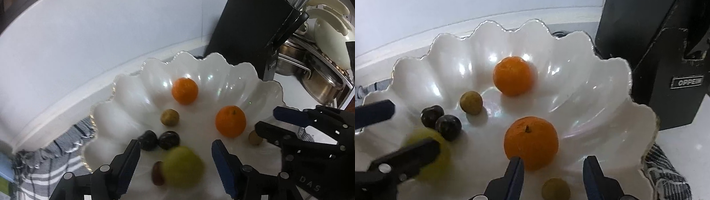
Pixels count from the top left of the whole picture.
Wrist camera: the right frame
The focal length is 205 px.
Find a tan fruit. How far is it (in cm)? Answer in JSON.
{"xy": [556, 192], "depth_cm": 14.7}
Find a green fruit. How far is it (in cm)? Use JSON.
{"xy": [444, 160], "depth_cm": 15.6}
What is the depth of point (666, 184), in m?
0.16
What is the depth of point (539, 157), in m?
0.16
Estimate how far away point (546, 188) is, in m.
0.15
